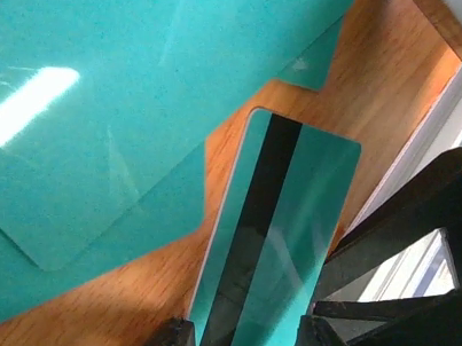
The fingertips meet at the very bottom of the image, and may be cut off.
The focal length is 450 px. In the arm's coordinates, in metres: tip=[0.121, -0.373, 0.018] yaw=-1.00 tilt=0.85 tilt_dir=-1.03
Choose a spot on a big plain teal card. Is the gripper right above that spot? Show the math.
Big plain teal card: at (132, 61)
Going straight down, the gripper lands at: (210, 318)
Error right in the picture: about -0.013 m
Error up in the picture: about 0.059 m
Picture right, in the arm's axes = (cos(yaw), sin(yaw)) = (cos(-1.00), sin(-1.00)) = (0.540, -0.841)
Picture up, in the arm's axes = (-sin(yaw), cos(yaw)) = (0.841, 0.540)
Move = error right * picture right + error up * picture up = -0.013 * (0.540, -0.841) + 0.059 * (0.841, 0.540) = (0.043, 0.043) m
Goal = tip + move = (0.121, -0.373) + (0.043, 0.043) = (0.164, -0.330) m
Length of the move = sqrt(0.043^2 + 0.043^2) = 0.061 m
Lined up (within 0.02 m)? 0.061 >= 0.02, so no
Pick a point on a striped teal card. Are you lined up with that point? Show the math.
Striped teal card: at (274, 244)
Going straight down, the gripper lands at: (210, 318)
Error right in the picture: about 0.023 m
Error up in the picture: about 0.009 m
Picture right, in the arm's axes = (cos(yaw), sin(yaw)) = (cos(-1.00), sin(-1.00)) = (0.540, -0.841)
Picture up, in the arm's axes = (-sin(yaw), cos(yaw)) = (0.841, 0.540)
Move = error right * picture right + error up * picture up = 0.023 * (0.540, -0.841) + 0.009 * (0.841, 0.540) = (0.020, -0.014) m
Goal = tip + move = (0.121, -0.373) + (0.020, -0.014) = (0.141, -0.387) m
Length of the move = sqrt(0.020^2 + (-0.014)^2) = 0.024 m
Lined up (within 0.02 m)? 0.024 >= 0.02, so no
